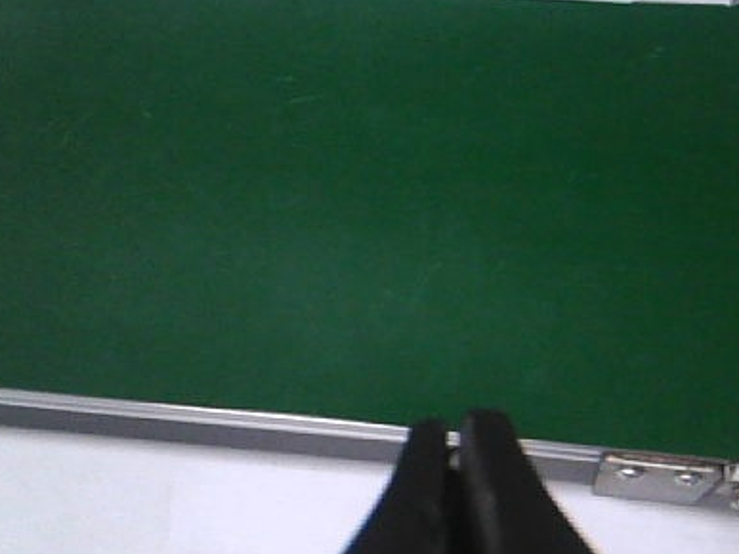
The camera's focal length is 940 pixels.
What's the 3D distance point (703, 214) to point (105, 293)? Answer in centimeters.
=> I get 18.5 cm.
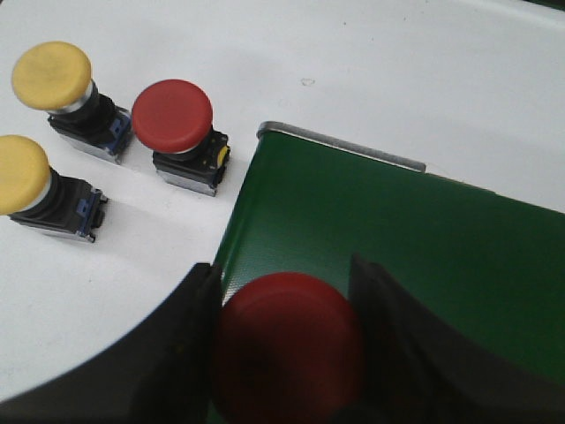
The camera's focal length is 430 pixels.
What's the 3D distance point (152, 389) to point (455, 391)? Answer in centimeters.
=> I get 4.5 cm.
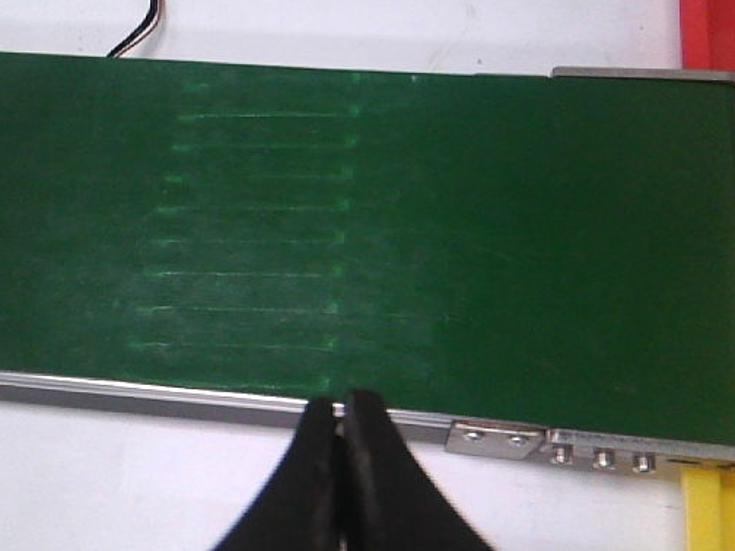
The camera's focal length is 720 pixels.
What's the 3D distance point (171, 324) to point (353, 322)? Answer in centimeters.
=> I get 7.2 cm.
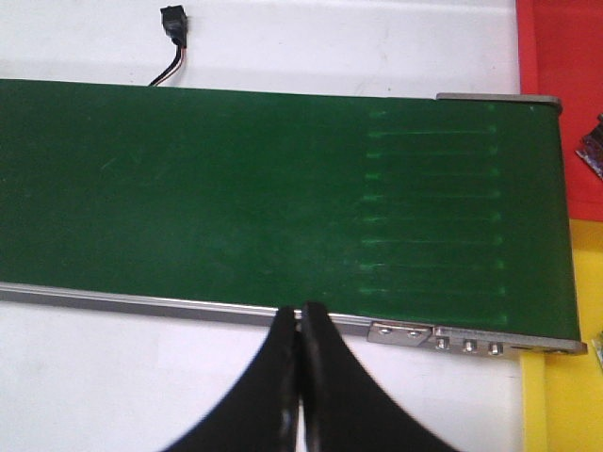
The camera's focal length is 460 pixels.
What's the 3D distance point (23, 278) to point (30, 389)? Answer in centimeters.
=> I get 9.8 cm.
